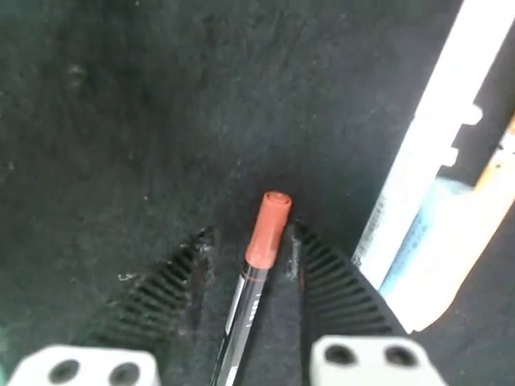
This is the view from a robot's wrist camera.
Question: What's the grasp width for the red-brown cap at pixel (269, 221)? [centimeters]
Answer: 1.0 cm

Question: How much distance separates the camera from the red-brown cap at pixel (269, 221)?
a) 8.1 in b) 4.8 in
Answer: b) 4.8 in

